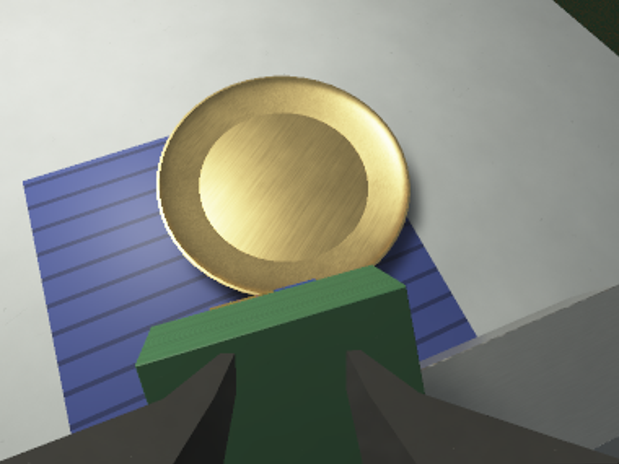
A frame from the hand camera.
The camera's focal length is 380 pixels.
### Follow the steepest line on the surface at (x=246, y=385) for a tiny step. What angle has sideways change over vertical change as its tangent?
58 deg

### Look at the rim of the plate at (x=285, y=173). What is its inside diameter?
234 millimetres

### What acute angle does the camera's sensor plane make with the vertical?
68 deg

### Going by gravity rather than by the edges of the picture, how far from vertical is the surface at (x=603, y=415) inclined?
90 deg

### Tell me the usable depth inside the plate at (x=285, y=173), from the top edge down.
15 millimetres

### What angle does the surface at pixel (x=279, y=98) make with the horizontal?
20 deg

